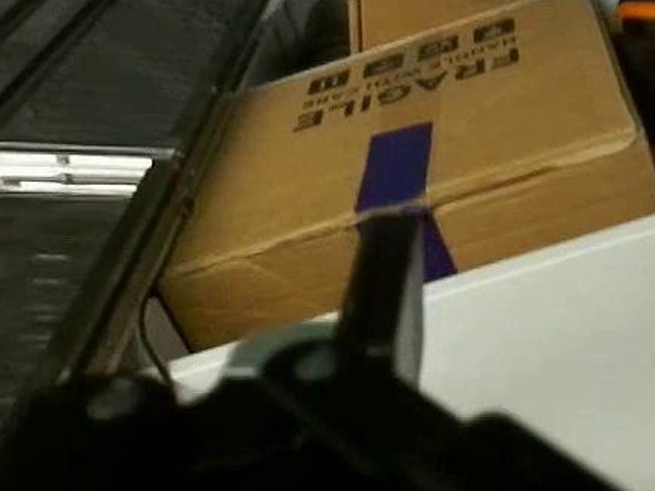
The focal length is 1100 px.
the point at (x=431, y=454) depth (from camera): 9.4 centimetres.
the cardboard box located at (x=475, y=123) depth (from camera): 74.8 centimetres.
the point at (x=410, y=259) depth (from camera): 14.6 centimetres.
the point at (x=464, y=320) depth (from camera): 59.9 centimetres.
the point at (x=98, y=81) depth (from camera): 96.1 centimetres.
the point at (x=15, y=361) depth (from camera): 62.0 centimetres.
